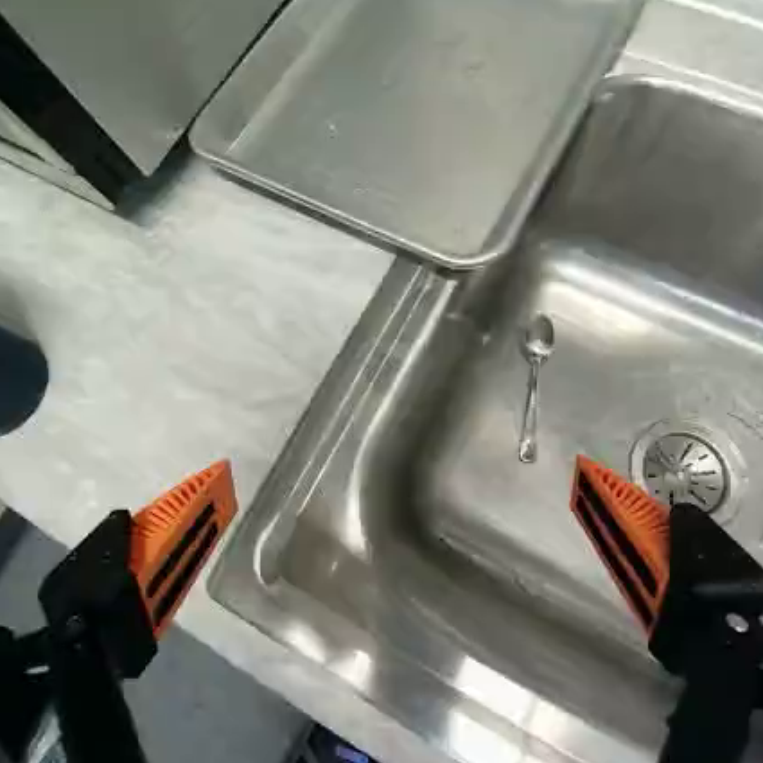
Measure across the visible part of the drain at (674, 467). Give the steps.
Real size ≈ 8.8 cm
Endpoints: (639, 461), (729, 478)
Apparent size = √((729 - 639)² + (478 - 461)²) = 92 px
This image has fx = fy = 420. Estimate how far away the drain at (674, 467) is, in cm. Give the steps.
Depth = focal length · real size / apparent size = 420 · 8.8 / 92 = 40.2 cm
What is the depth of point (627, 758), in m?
0.195
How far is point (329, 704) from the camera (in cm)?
21.1
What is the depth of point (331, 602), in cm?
22.2
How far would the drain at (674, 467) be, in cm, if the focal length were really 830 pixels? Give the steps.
Depth = focal length · real size / apparent size = 830 · 8.8 / 92 = 79.4 cm
